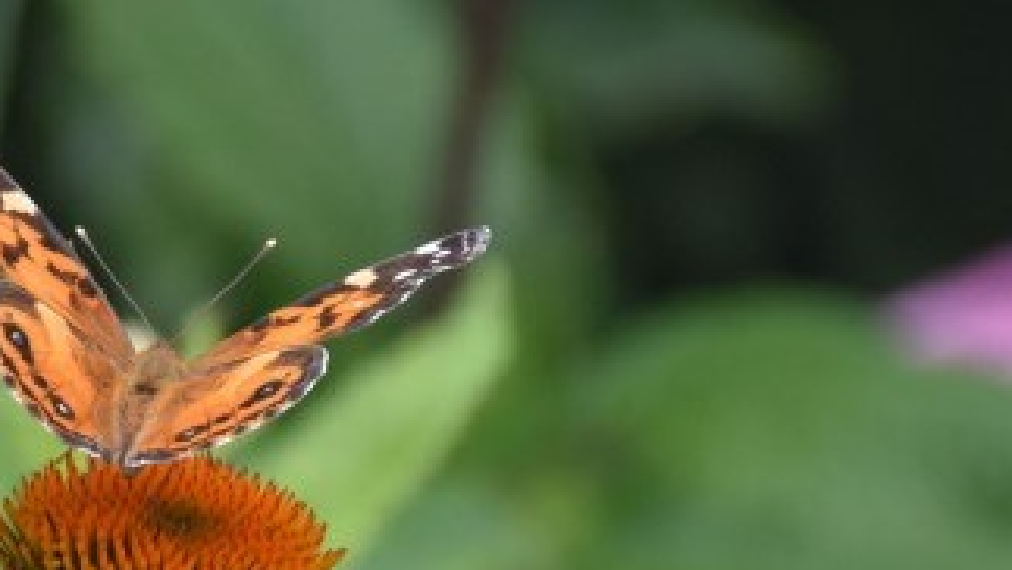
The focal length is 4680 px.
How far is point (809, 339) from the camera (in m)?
0.75
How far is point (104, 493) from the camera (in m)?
0.41
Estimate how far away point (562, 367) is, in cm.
76.3
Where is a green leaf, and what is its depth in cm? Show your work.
Pixel: (393, 418)
Edge pixels: (308, 502), (506, 274)
Size in pixels = √((506 − 308)² + (502 − 274)²) = 302 px
Real size ≈ 3.5 cm
Distance from the camera = focal length × real size / size in pixels = 4680 × 3.5 / 302 = 54.2 cm
